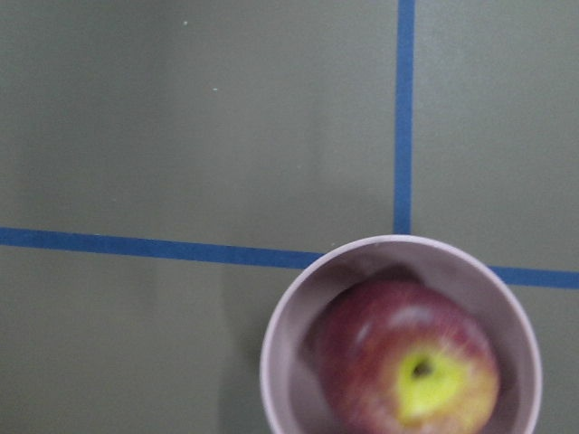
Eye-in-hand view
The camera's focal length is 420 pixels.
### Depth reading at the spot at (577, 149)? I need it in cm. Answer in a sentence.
The spot at (577, 149) has a depth from the camera of 24.9 centimetres.

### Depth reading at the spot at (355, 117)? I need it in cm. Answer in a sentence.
The spot at (355, 117) has a depth from the camera of 24.6 centimetres.

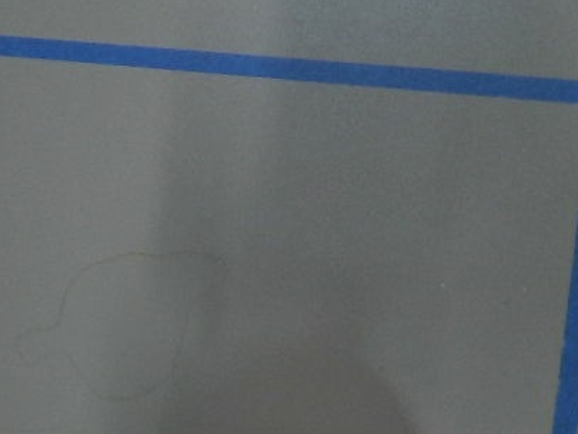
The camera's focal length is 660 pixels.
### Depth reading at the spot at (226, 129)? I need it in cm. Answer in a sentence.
The spot at (226, 129) has a depth from the camera of 29.6 centimetres.

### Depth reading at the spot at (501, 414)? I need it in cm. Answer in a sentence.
The spot at (501, 414) has a depth from the camera of 27.8 centimetres.

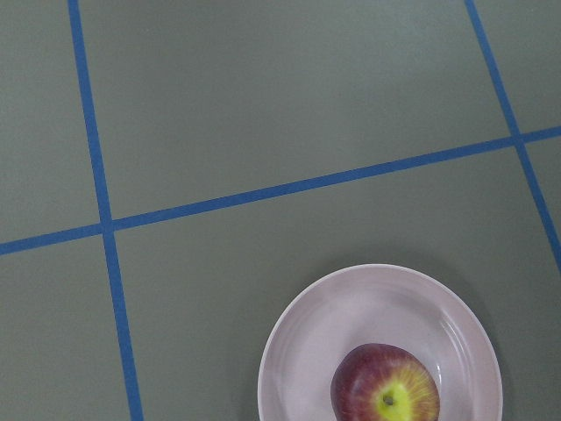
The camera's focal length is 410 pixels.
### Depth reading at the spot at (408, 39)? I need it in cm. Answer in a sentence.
The spot at (408, 39) has a depth from the camera of 42.2 centimetres.

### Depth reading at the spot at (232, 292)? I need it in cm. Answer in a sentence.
The spot at (232, 292) has a depth from the camera of 36.4 centimetres.

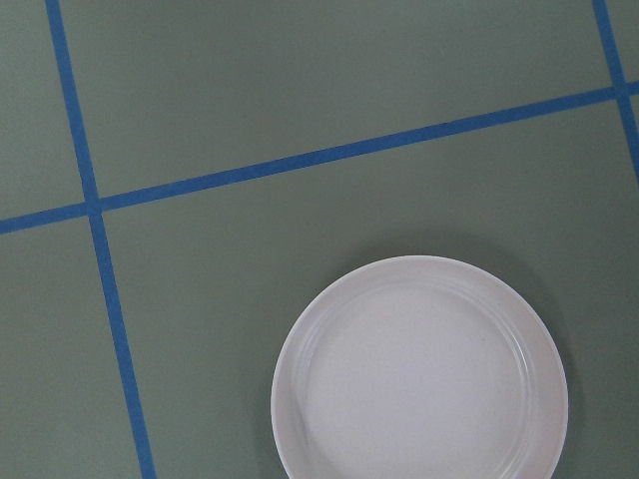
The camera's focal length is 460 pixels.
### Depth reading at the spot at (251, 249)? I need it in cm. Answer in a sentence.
The spot at (251, 249) has a depth from the camera of 34.5 centimetres.

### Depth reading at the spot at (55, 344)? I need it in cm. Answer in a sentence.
The spot at (55, 344) has a depth from the camera of 34.2 centimetres.

